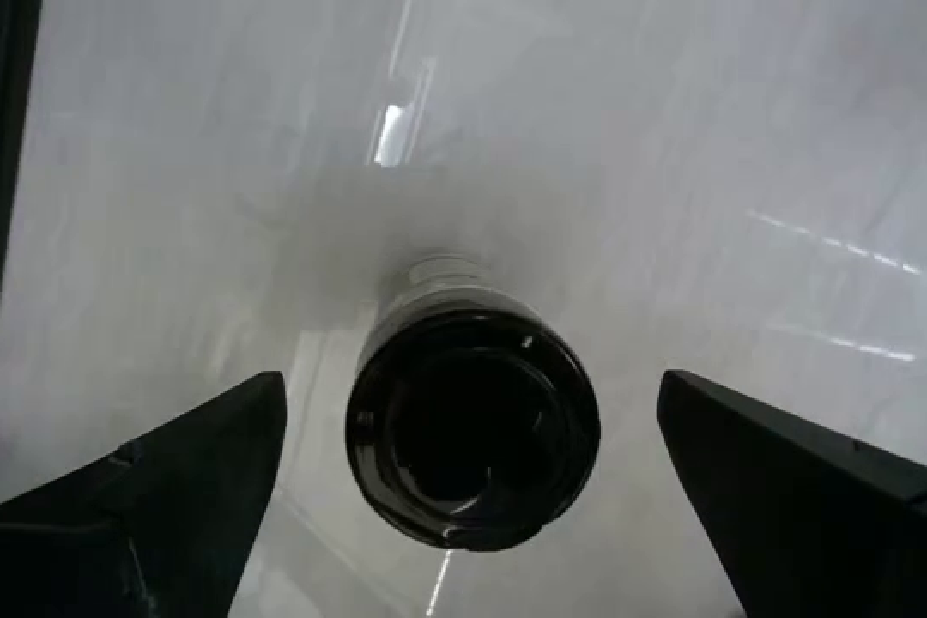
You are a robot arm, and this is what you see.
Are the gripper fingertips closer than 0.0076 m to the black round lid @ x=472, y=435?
No

